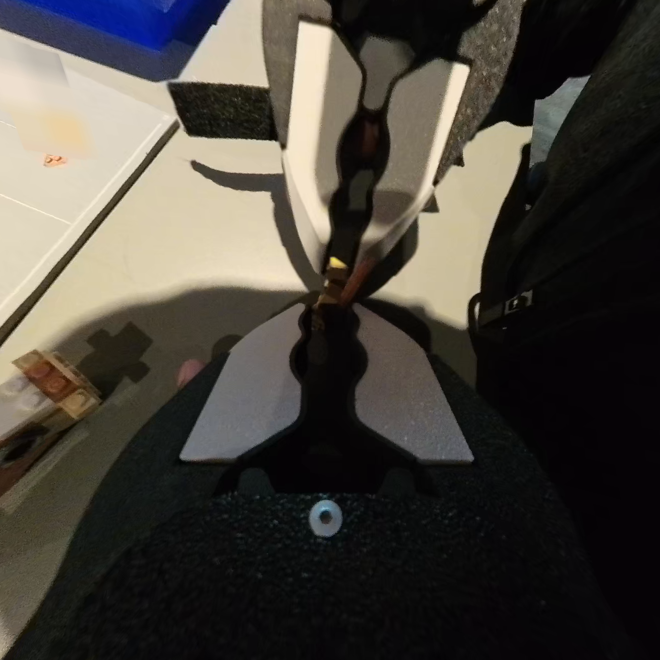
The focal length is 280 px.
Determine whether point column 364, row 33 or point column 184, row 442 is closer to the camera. Point column 184, row 442 is the nearer one.
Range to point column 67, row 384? 103 millimetres.
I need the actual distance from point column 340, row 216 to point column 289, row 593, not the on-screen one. About 180 millimetres, straight-line.
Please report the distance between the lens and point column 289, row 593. Its depth is about 41 millimetres.
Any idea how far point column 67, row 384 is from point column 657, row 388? Somewhere around 210 millimetres.
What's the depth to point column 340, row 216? Approximately 181 millimetres.
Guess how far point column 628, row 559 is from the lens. 99 millimetres or so.
